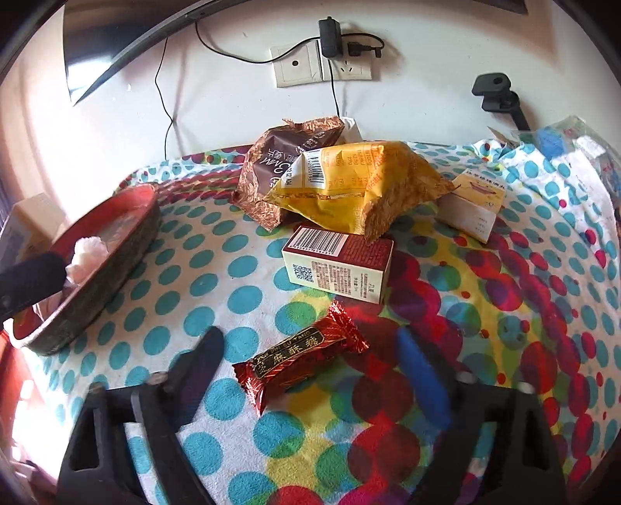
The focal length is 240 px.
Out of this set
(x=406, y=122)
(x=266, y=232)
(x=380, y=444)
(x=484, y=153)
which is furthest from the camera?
(x=406, y=122)

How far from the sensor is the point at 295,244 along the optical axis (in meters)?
0.144

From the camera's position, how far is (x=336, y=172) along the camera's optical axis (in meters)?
0.146

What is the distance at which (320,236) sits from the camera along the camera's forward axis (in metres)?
0.146

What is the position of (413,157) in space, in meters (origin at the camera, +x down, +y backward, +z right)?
(-0.070, -0.135, 0.068)

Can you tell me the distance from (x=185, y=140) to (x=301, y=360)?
0.544m

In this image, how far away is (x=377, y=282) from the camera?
125mm

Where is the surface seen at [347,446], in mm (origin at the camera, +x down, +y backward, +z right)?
(82, -83, 17)

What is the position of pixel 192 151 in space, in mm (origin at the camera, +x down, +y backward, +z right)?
(-258, -458, -268)

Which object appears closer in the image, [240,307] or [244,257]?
[240,307]

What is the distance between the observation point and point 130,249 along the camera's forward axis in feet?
0.616

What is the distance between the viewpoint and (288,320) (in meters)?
0.140

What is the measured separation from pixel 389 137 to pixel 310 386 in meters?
0.432

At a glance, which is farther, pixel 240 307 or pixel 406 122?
pixel 406 122

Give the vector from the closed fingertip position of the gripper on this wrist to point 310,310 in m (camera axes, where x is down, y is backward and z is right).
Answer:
(-0.008, -0.013, -0.001)

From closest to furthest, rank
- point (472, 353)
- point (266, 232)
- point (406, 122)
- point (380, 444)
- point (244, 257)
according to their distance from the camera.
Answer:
point (380, 444), point (472, 353), point (244, 257), point (266, 232), point (406, 122)

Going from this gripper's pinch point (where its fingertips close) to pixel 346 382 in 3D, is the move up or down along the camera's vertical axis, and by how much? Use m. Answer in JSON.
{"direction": "down", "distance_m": 0.022}

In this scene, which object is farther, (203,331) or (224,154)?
(224,154)

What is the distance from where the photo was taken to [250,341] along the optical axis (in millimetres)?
132

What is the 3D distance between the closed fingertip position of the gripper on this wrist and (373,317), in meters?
0.036

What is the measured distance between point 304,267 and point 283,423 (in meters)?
0.088

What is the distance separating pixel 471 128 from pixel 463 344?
43.5cm

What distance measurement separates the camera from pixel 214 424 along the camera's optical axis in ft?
0.312

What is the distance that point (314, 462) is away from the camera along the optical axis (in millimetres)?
79

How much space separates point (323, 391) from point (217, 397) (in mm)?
57

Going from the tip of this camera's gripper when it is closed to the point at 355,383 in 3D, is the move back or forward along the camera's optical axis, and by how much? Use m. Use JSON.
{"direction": "back", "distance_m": 0.023}

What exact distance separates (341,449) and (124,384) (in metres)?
0.144
